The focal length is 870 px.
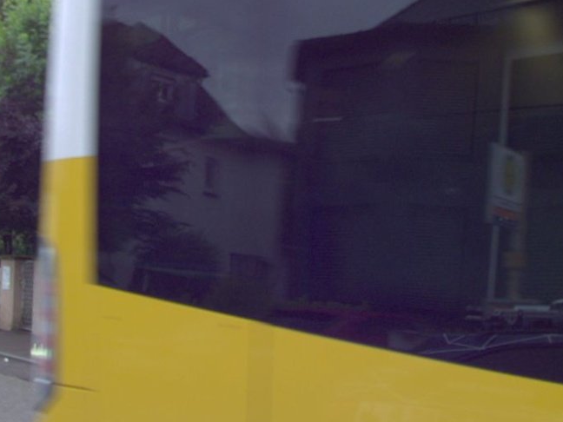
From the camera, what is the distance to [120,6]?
2.98m

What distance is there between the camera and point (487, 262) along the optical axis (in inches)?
96.4

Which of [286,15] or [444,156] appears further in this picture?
[286,15]

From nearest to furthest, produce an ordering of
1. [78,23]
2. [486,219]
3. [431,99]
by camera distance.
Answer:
[486,219] → [431,99] → [78,23]

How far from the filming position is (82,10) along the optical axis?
311cm

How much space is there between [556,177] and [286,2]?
0.87 metres

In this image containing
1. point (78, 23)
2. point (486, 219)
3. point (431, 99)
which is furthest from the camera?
point (78, 23)

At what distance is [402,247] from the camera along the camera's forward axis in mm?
2464

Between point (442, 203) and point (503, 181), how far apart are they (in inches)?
9.2

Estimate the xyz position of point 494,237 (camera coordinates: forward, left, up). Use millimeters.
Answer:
(2510, -586, -72)

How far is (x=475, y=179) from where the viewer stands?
2442 mm

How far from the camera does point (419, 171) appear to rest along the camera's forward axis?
2.50m

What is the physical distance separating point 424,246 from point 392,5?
7.14 feet

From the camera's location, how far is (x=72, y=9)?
3161mm

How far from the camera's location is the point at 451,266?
2503 millimetres

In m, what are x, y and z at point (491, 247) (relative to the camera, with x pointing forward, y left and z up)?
(2.35, -0.54, -0.09)

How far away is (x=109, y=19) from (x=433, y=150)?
1299mm

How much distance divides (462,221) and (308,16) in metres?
0.71

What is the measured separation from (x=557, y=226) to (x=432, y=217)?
1.04 feet

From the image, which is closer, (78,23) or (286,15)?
(286,15)

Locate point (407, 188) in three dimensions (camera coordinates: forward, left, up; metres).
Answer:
(2.42, -0.34, 0.06)

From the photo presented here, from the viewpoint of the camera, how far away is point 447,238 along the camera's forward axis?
2.43 m
